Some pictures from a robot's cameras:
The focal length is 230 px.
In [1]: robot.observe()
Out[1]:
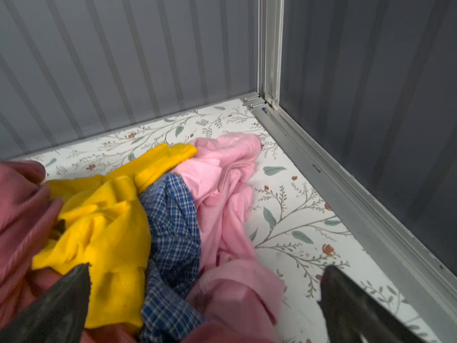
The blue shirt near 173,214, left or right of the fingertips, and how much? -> 28 millimeters left.
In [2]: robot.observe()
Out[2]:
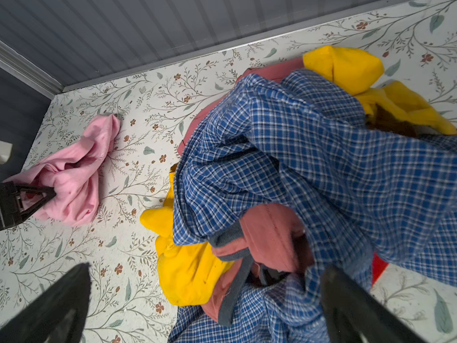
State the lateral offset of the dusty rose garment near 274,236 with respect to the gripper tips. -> 56 millimeters right.
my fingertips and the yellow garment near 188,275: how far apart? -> Roughly 172 millimeters.
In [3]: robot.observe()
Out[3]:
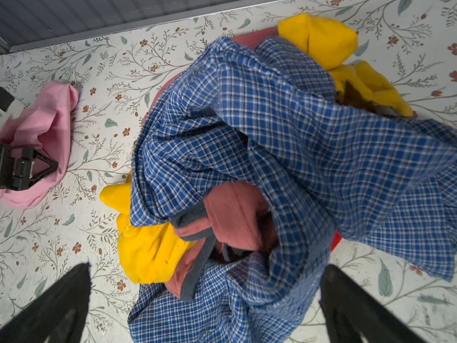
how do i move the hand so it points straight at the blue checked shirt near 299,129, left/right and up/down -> 59 millimeters right, then 31 millimeters up.
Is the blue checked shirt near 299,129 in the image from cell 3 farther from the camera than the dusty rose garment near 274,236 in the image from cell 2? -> No.
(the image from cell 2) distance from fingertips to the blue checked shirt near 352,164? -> Roughly 117 millimeters.
